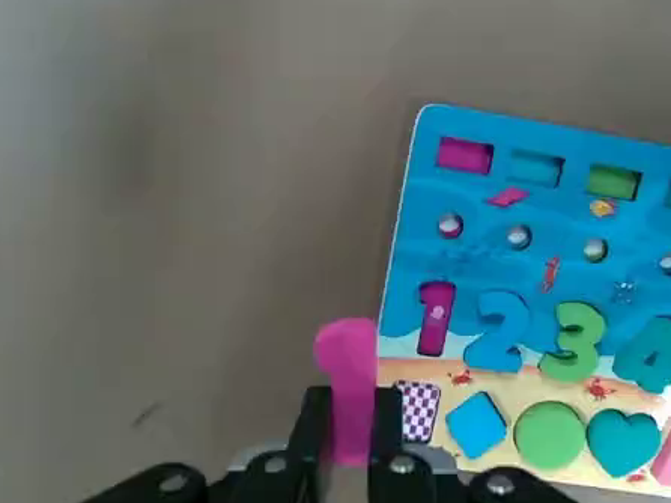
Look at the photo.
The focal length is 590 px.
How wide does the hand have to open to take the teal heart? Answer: I'd say 34 mm.
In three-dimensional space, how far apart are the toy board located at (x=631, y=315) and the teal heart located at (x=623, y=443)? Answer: It's about 66 mm.
